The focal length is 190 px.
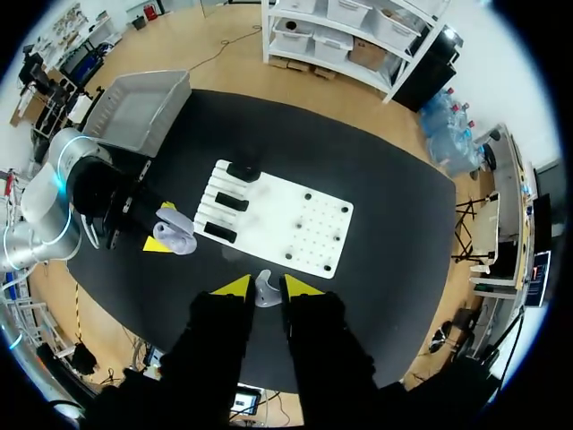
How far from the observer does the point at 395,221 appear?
0.369 m

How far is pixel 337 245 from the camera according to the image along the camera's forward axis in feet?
1.163

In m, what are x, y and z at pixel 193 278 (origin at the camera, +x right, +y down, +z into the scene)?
(-0.165, 0.141, 0.342)

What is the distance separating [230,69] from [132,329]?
6.127 ft

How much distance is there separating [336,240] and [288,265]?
10.3 cm

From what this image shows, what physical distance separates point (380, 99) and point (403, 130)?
0.345m

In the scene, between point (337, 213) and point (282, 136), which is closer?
point (337, 213)

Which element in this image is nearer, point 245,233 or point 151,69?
point 245,233

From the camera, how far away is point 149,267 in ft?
1.116

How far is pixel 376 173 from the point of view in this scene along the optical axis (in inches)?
15.17

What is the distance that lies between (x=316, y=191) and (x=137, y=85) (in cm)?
63.8

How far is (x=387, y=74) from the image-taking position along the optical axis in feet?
3.856

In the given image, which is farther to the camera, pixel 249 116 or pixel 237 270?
pixel 249 116

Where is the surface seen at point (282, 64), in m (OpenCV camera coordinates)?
(0.065, -1.269, 1.302)

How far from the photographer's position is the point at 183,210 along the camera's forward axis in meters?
0.362

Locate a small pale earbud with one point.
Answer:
(263, 290)

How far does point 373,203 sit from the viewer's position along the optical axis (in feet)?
1.227

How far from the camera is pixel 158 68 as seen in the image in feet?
4.434
